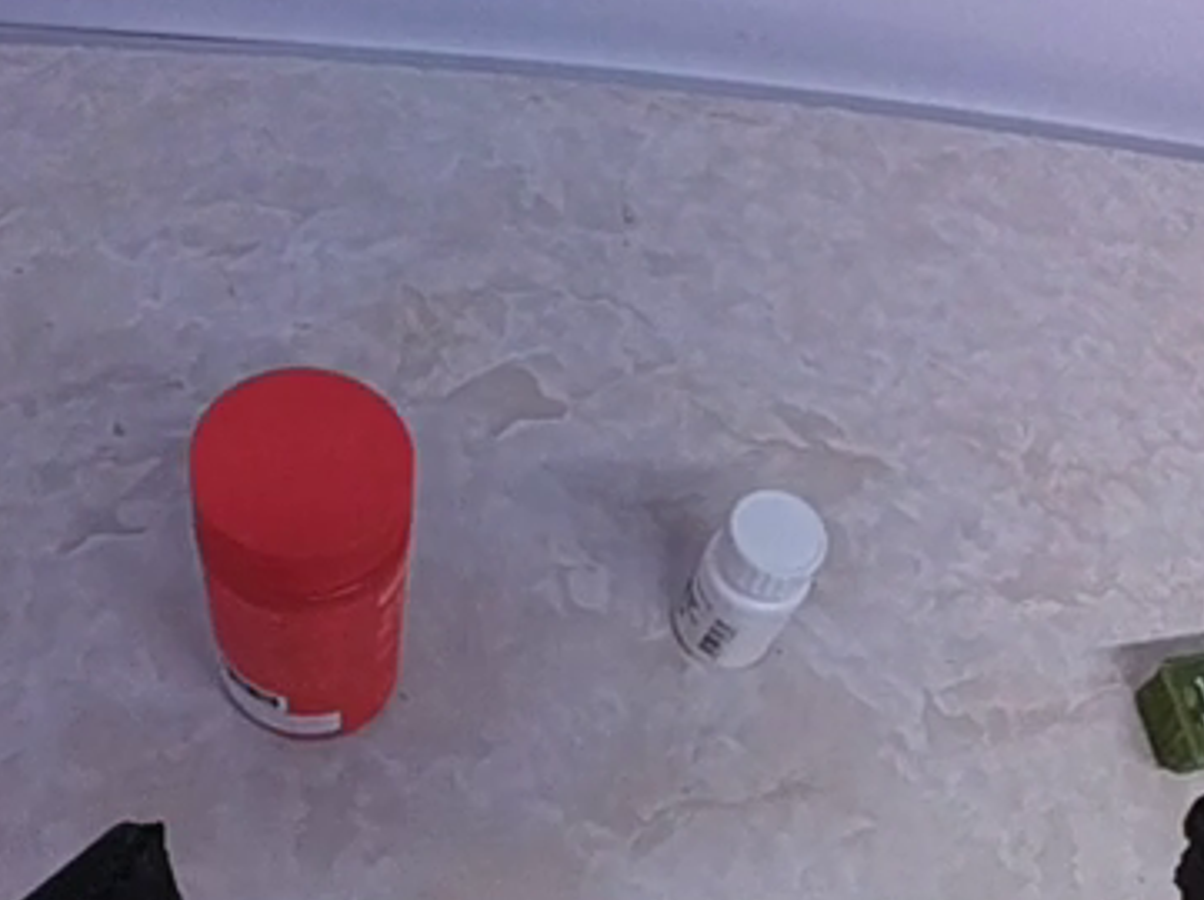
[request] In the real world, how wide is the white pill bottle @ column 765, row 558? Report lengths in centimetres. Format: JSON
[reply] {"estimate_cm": 3.0}
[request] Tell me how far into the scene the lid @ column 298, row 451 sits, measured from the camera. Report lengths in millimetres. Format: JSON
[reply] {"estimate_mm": 253}
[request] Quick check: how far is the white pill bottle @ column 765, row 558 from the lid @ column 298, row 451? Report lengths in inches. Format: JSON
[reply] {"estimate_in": 5.3}
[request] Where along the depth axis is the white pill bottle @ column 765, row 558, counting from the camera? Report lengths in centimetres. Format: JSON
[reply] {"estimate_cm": 32.3}
